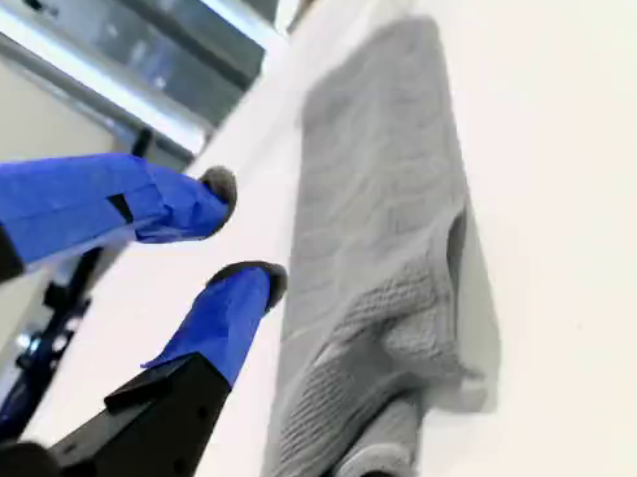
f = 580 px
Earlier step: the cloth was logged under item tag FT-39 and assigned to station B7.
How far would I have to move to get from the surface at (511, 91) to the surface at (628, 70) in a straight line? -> 5.3 centimeters
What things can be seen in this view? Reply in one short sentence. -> A partly folded grey cloth on a white tabletop, two blue-wrapped gripper fingers, and a blurry background with bright lights are in view.
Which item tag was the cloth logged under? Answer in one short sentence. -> The cloth was logged under item tag FT-39.
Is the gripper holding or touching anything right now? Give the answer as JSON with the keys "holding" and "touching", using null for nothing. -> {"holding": null, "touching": null}
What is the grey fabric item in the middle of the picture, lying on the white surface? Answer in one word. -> Towel
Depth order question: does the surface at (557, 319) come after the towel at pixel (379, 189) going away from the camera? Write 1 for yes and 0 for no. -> 0
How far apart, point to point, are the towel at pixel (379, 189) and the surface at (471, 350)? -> 8.8 centimeters
